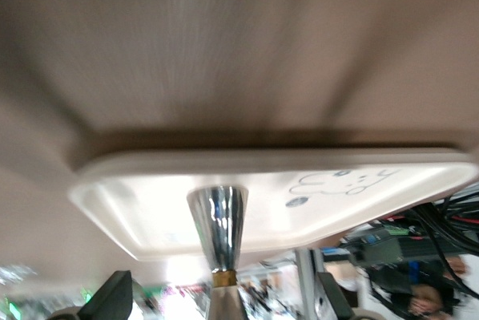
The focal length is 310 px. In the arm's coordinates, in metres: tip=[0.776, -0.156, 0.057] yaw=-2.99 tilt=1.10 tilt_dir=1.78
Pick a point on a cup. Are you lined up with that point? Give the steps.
Cup: at (217, 226)
Spot straight below the gripper: (215, 221)
Error right in the picture ~ 0.001 m
Error up in the picture ~ -0.003 m
Picture right, in the arm's axes = (cos(yaw), sin(yaw)) = (cos(-2.99), sin(-2.99)) = (-0.989, -0.151)
Picture up, in the arm's axes = (-sin(yaw), cos(yaw)) = (0.151, -0.989)
Move = error right * picture right + error up * picture up = 0.001 * (-0.989, -0.151) + (-0.003) * (0.151, -0.989) = (-0.001, 0.003) m
Goal = tip + move = (0.776, -0.156) + (-0.001, 0.003) = (0.775, -0.153) m
Distance to move = sqrt((-0.001)**2 + 0.003**2) = 0.003 m
Lined up (within 0.02 m)? 0.003 < 0.02, so yes
